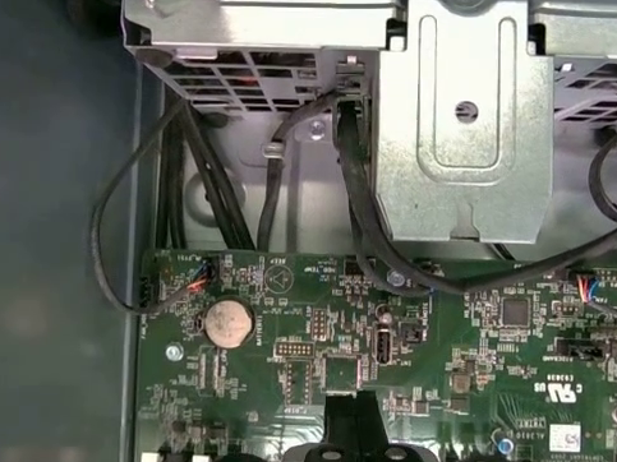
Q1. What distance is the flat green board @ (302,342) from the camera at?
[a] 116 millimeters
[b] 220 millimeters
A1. b

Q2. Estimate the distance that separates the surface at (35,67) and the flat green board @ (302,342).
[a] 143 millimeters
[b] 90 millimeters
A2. a

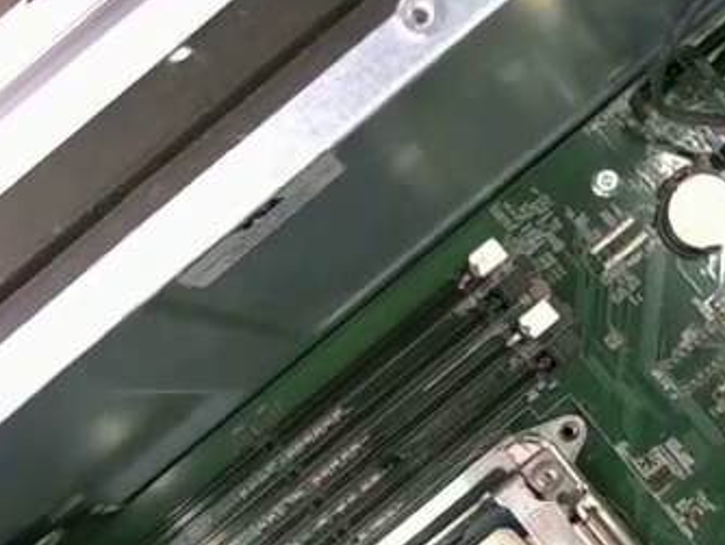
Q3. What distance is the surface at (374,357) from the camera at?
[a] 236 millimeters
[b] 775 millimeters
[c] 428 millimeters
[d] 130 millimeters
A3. a

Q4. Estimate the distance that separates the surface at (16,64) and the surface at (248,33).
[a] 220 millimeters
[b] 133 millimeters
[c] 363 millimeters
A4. a

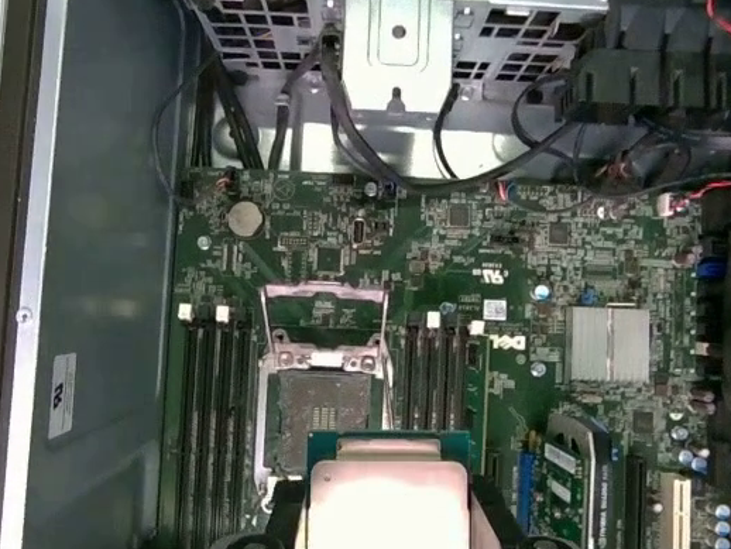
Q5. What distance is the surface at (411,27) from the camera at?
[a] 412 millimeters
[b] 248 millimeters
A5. b

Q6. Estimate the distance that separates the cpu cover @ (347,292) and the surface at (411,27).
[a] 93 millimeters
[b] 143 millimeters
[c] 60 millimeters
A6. b

